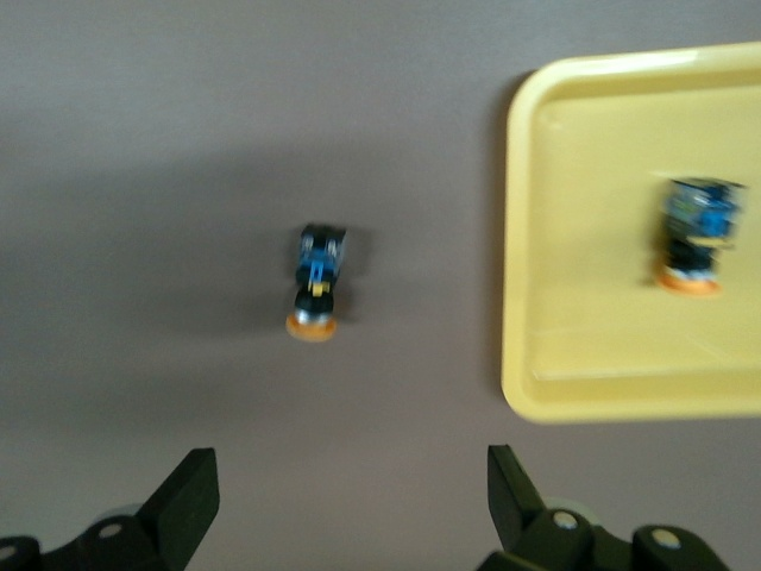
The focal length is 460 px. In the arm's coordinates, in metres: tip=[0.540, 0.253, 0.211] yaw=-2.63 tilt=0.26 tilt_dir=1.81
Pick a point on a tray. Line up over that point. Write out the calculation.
Tray: at (601, 345)
Spot straight below the gripper: (385, 269)
Error right in the picture ≈ 0.176 m
Error up in the picture ≈ -0.064 m
Picture right, in the arm's axes = (cos(yaw), sin(yaw)) = (cos(-2.63), sin(-2.63)) = (-0.872, -0.490)
Picture up, in the arm's axes = (-sin(yaw), cos(yaw)) = (0.490, -0.872)
Move = error right × picture right + error up × picture up = 0.176 × (-0.872, -0.490) + (-0.064) × (0.490, -0.872) = (-0.185, -0.030) m
Target = tip + move = (0.540, 0.253) + (-0.185, -0.030) = (0.355, 0.223) m
Distance to move = √((-0.185)² + (-0.030)²) = 0.187 m
Lined up before the move (within 0.02 m)? 0.187 ≥ 0.02, so no
